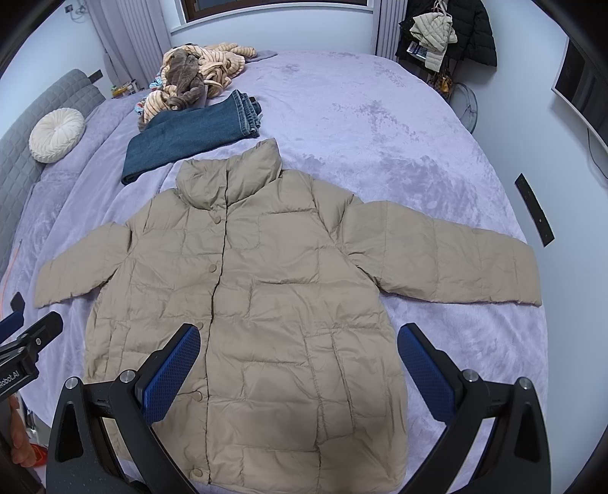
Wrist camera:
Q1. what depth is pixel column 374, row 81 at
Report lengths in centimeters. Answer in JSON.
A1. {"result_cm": 70.0}

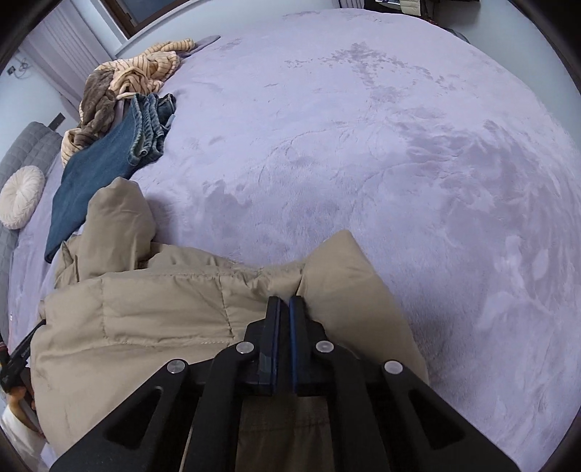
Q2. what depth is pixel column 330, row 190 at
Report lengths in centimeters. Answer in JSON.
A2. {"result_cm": 14.8}

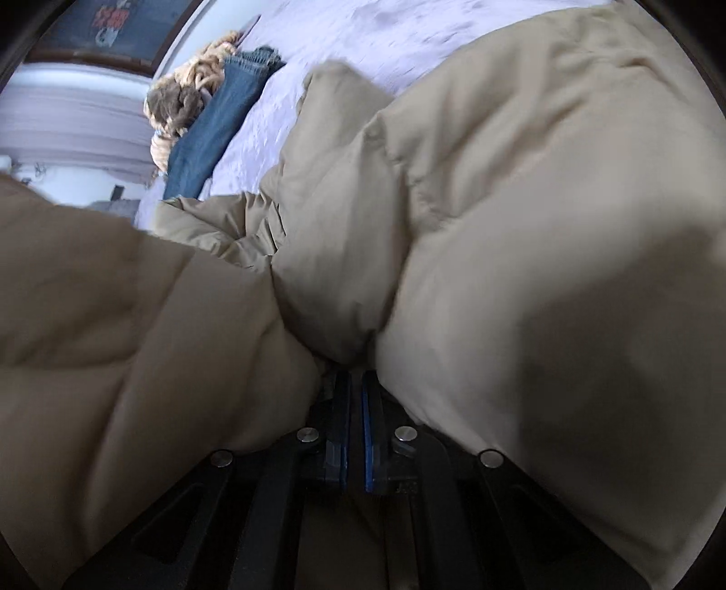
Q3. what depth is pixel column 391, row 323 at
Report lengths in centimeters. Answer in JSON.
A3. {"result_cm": 10.1}

